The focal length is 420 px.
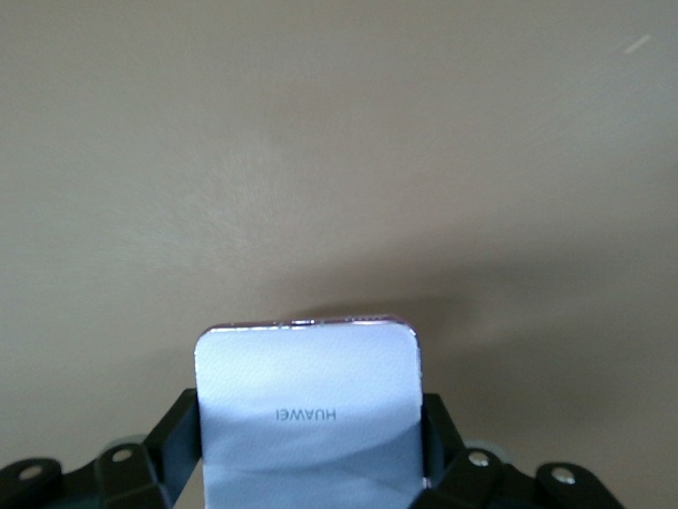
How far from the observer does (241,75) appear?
0.213 metres

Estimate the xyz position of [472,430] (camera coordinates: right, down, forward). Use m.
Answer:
(0.071, 0.093, 0.217)

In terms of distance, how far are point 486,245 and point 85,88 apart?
223 millimetres

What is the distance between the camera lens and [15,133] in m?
0.216

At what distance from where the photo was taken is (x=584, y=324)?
0.705 ft

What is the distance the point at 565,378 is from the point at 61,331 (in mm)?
267

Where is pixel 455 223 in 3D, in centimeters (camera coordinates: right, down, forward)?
(6.0, -1.6, 21.4)

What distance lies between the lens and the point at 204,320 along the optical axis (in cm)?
21.7

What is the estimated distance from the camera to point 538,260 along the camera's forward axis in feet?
0.702

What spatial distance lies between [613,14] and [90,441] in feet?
1.156

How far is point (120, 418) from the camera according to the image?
22.0cm

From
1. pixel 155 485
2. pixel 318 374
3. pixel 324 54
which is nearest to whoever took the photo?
pixel 155 485

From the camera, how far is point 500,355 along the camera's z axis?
0.708 feet

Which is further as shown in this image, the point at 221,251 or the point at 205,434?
the point at 221,251

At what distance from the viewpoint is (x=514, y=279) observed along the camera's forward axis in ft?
0.703

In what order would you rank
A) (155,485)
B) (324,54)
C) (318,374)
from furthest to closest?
(324,54)
(318,374)
(155,485)

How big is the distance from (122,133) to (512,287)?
21.7 cm

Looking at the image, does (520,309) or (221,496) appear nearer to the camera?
(221,496)

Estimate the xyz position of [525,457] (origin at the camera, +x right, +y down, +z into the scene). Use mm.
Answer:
(99, 108, 217)

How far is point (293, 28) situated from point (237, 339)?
0.161 meters

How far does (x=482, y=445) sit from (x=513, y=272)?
0.092 meters

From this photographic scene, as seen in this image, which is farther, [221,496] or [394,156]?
[394,156]

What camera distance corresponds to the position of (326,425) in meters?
0.139
